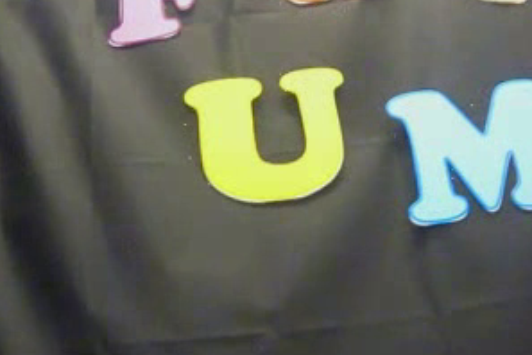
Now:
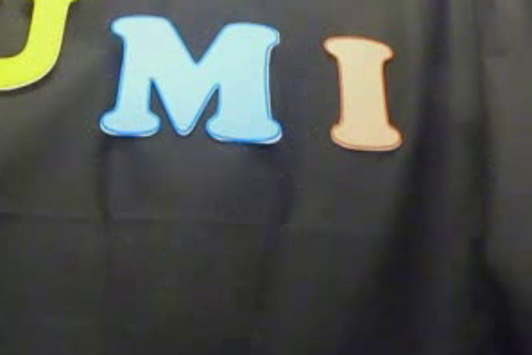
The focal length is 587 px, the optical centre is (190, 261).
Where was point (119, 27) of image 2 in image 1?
[393, 109]
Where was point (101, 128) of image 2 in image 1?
[411, 220]
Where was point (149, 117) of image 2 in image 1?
[456, 200]
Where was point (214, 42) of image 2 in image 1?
[490, 106]
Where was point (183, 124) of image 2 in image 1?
[490, 200]
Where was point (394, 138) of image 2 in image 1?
out of view
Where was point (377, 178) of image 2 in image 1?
out of view
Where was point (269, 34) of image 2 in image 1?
out of view
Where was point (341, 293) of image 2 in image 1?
out of view
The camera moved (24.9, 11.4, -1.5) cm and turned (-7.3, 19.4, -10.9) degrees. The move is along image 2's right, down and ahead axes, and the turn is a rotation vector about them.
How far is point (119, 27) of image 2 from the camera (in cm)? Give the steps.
In image 1: (393, 109)
Lens distortion: too large to triangulate
Depth ≈ 111.3 cm
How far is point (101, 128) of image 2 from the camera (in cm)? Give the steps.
In image 1: (411, 220)
Lens distortion: too large to triangulate
Depth ≈ 110.7 cm
